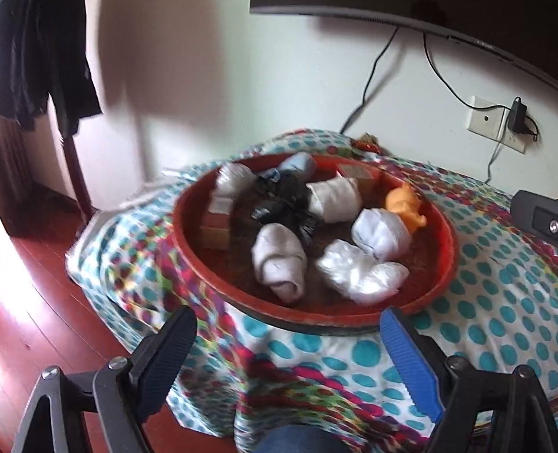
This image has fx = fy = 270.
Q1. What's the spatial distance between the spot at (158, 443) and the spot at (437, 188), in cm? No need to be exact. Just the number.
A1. 97

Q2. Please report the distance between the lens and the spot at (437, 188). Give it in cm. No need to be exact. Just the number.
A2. 46

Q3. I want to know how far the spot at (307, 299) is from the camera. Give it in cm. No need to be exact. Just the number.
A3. 23

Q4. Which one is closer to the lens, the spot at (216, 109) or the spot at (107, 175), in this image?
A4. spot at (216, 109)

